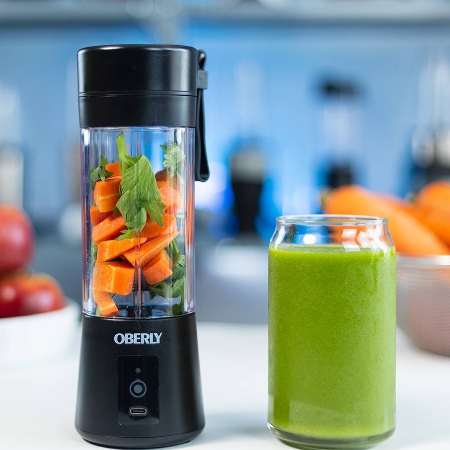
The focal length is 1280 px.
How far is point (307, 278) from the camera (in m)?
0.76
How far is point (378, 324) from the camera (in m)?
0.76
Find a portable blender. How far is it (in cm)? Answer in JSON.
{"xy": [138, 244], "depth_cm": 76.8}
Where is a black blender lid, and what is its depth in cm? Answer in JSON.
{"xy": [144, 89], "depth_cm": 76.3}
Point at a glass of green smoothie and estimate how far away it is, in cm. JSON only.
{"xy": [331, 331], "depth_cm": 75.1}
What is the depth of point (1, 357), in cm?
100.1
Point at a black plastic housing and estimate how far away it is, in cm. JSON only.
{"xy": [140, 365], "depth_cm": 77.2}
